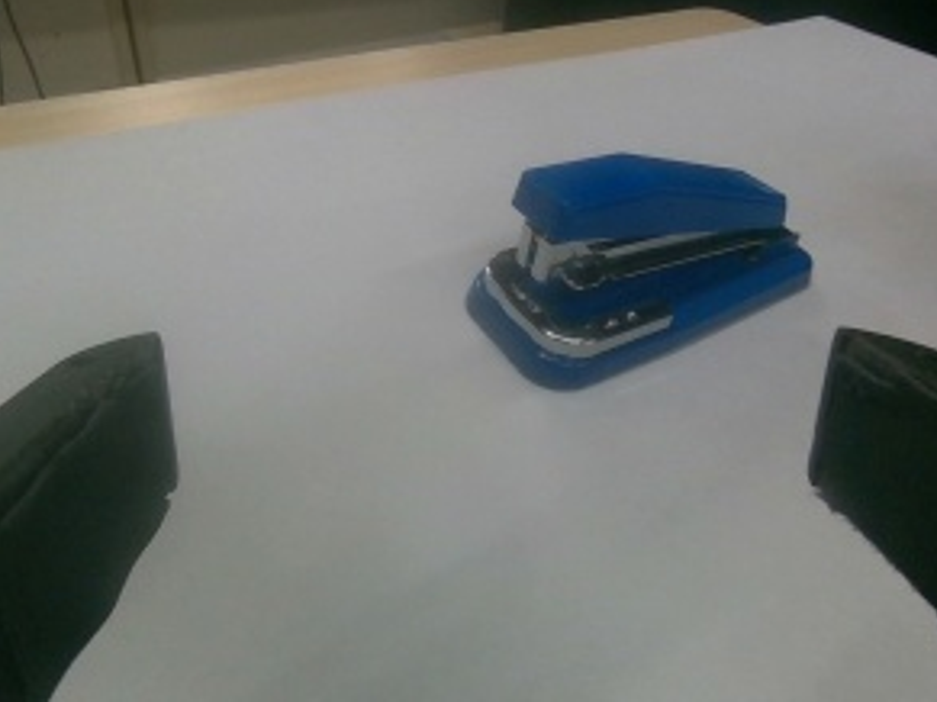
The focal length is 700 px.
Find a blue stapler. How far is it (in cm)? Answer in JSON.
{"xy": [655, 249], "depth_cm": 23.6}
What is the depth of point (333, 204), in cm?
29.4
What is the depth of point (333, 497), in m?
0.185
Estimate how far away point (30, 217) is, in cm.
27.2
